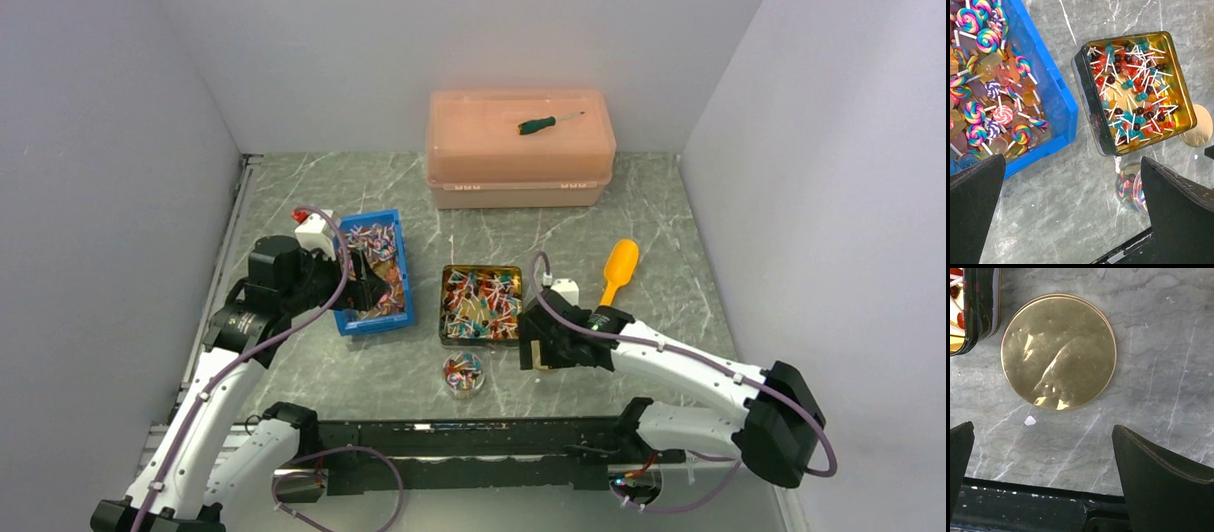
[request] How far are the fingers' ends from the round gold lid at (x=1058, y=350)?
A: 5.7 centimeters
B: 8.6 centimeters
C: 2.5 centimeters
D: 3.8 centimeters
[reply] A: 5.7 centimeters
